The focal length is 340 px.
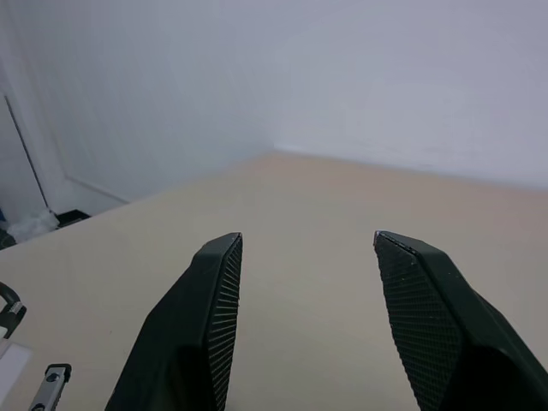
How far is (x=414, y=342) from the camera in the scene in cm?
7.5

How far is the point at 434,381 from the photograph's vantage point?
66 mm

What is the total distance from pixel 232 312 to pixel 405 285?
0.04m

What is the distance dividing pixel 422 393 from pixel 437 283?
24 mm

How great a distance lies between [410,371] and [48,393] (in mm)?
173

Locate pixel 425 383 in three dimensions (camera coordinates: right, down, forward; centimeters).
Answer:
(3.2, 3.7, 7.0)

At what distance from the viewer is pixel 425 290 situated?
70 mm

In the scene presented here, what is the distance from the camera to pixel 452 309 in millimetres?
63

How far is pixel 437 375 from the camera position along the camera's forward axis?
66 mm

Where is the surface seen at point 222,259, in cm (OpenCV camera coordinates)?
(-1.1, 1.2, 7.7)

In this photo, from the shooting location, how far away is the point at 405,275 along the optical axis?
0.08 m

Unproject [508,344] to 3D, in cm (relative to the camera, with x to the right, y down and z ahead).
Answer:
(4.2, 2.5, 5.9)

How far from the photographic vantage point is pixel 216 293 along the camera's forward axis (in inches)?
2.66

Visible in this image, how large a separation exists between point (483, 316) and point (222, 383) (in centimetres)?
5.2

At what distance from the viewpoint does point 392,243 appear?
0.09 m

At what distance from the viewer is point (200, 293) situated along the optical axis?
0.221 feet
